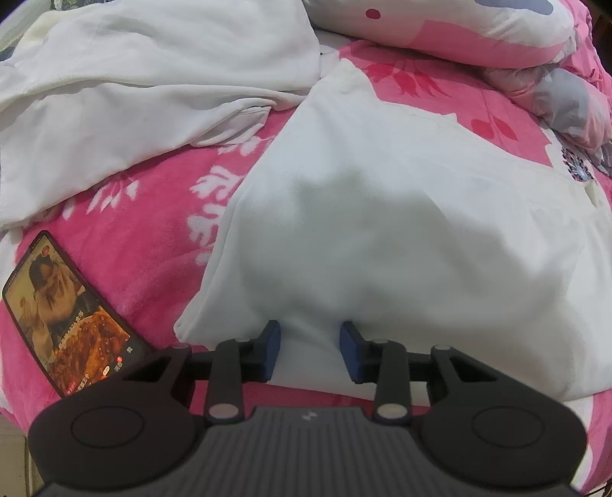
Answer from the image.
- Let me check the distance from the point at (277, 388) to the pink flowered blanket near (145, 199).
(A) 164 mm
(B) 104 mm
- (A) 164 mm
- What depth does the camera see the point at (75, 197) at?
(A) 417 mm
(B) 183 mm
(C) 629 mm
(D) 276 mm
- (B) 183 mm
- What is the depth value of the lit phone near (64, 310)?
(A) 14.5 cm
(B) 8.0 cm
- (A) 14.5 cm
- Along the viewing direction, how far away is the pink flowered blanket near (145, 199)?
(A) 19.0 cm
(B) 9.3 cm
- (A) 19.0 cm
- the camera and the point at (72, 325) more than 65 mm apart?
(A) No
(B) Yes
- (B) Yes
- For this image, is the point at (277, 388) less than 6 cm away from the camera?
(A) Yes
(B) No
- (B) No
